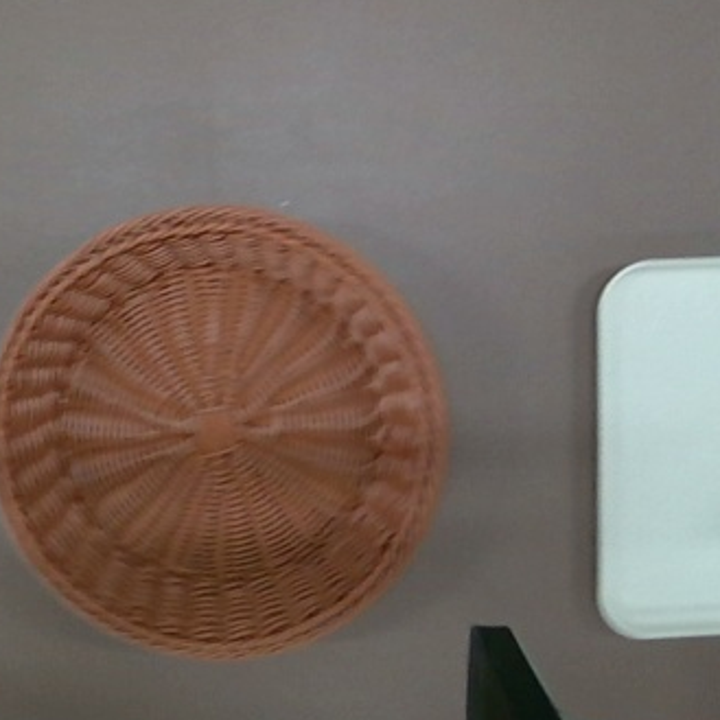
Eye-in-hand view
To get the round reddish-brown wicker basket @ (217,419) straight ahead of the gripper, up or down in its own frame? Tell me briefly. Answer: Move the gripper down.
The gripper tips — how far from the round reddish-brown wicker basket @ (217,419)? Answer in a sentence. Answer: The Euclidean distance from the gripper fingertips to the round reddish-brown wicker basket is 41.8 centimetres.
